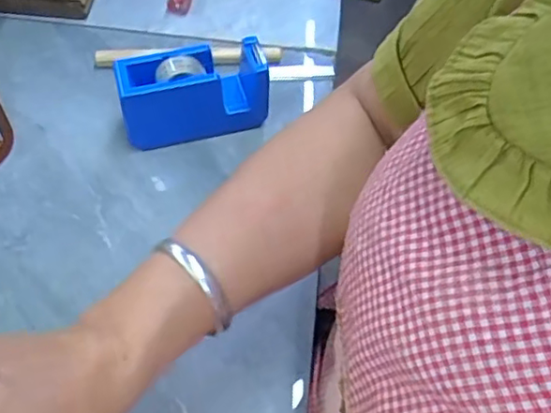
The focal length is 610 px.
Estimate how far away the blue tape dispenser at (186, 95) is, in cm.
54.7
